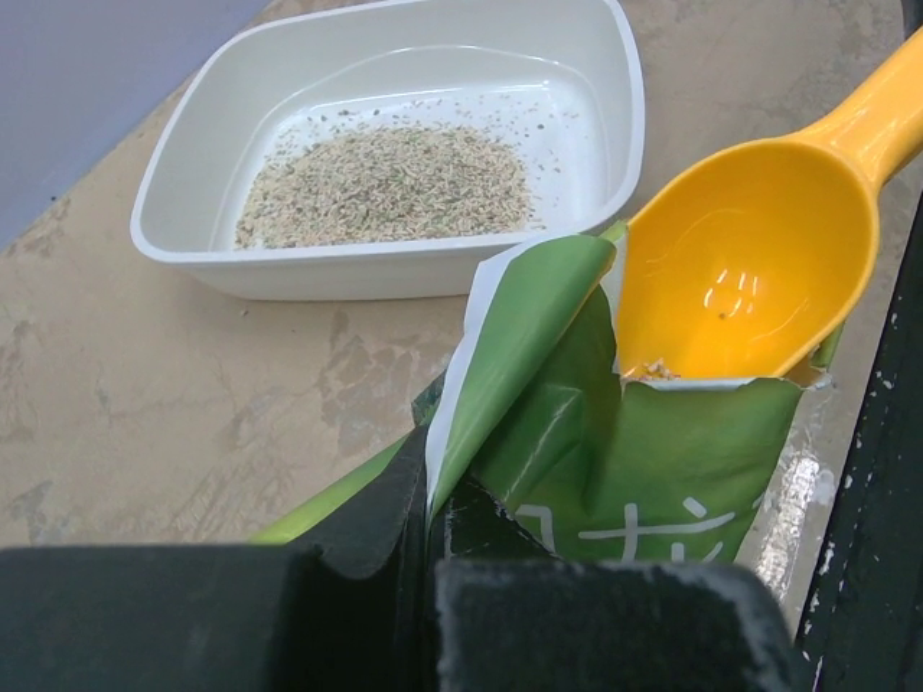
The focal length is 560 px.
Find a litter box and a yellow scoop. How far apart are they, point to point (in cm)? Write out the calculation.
Litter box: pixel (505, 68), depth ≈ 50.2 cm
Yellow scoop: pixel (752, 258), depth ≈ 18.2 cm
Difference in the image plane ≈ 23.2 cm
Depth difference = 50.2 − 18.2 = 32.0 cm
Straight-line distance = √(difference in the image plane² + depth difference²) = √(23.2² + 32.0²) = 39.5 cm
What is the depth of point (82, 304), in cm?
47.4
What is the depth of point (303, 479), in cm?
35.9
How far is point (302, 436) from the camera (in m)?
0.375
